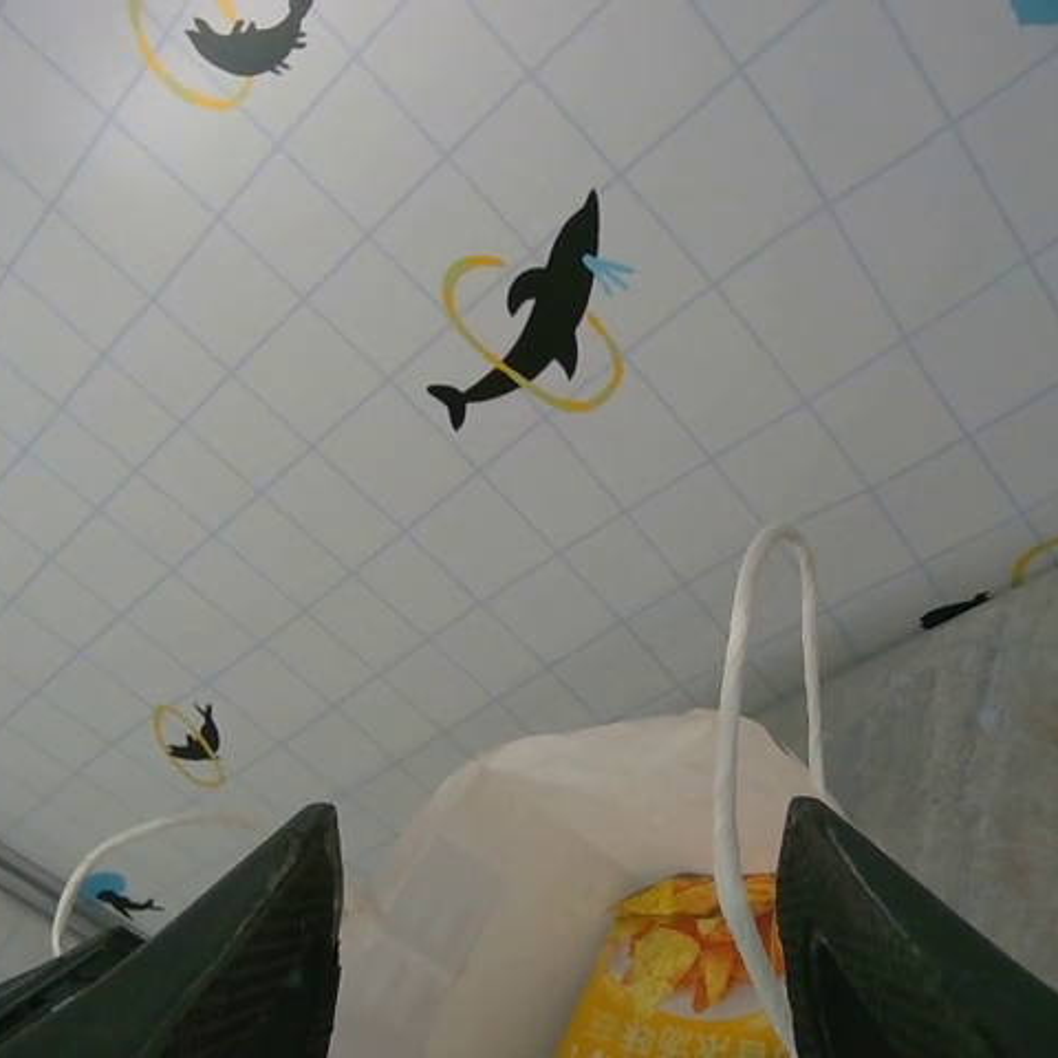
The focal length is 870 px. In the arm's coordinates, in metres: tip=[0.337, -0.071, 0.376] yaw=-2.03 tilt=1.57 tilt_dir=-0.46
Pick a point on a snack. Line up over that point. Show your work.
Snack: pixel (677, 981)
Spot straight below the gripper: below the image
Gap right in the image: about -0.104 m
Gap up in the image: about 0.137 m
Image right, in the arm's axes = (cos(yaw), sin(yaw)) = (cos(-2.03), sin(-2.03)) = (-0.443, -0.896)
Image up, in the arm's axes = (-sin(yaw), cos(yaw)) = (0.896, -0.443)
Move = gap right * image right + gap up * image up = -0.104 * (-0.443, -0.896) + 0.137 * (0.896, -0.443) = (0.169, 0.032) m
New position = tip + move = (0.337, -0.071) + (0.169, 0.032) = (0.506, -0.039) m
Distance to move = sqrt(0.169^2 + 0.032^2) = 0.172 m
Lined up before the move (within 0.02 m)? 0.172 >= 0.02, so no
